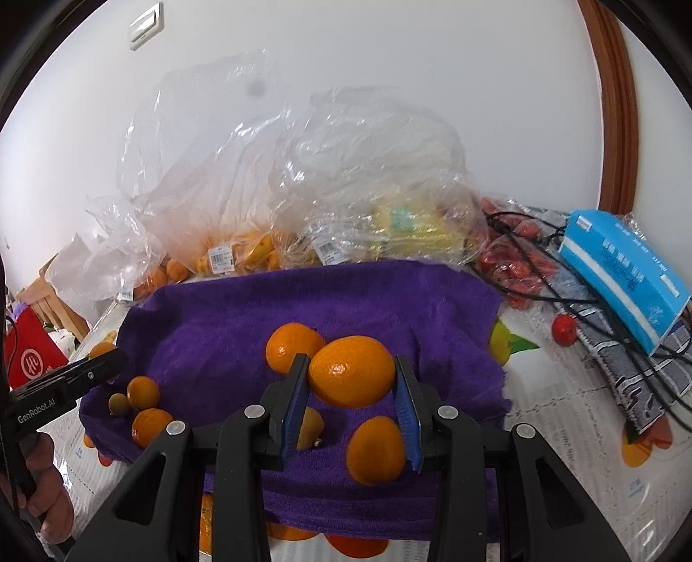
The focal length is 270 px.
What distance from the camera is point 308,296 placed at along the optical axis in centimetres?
26.4

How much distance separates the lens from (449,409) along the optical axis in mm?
77

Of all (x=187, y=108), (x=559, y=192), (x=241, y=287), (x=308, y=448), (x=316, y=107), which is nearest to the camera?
(x=316, y=107)

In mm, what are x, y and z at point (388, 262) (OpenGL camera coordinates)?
(35, 29, -244)

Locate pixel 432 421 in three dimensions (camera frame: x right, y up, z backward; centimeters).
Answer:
(2.6, -4.1, -7.5)

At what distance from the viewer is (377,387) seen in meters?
0.102

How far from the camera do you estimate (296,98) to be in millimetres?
300

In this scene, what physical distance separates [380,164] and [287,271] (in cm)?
13.8

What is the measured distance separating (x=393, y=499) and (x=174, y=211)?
1.020ft

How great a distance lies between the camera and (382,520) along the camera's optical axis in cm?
8.4

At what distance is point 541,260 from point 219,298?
0.347 metres

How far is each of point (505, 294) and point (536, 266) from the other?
0.145ft

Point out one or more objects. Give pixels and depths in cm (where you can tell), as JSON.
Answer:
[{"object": "towel", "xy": [260, 311], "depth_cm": 27.0}, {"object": "blue box", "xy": [623, 276]}, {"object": "red bag", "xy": [30, 359]}, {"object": "small red fruit", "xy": [565, 328], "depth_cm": 16.6}]

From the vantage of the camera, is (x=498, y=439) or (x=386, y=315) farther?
(x=386, y=315)

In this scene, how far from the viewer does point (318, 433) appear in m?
0.142

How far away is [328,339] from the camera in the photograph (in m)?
0.224

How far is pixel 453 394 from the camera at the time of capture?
0.131 m

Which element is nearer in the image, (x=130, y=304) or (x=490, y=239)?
(x=490, y=239)
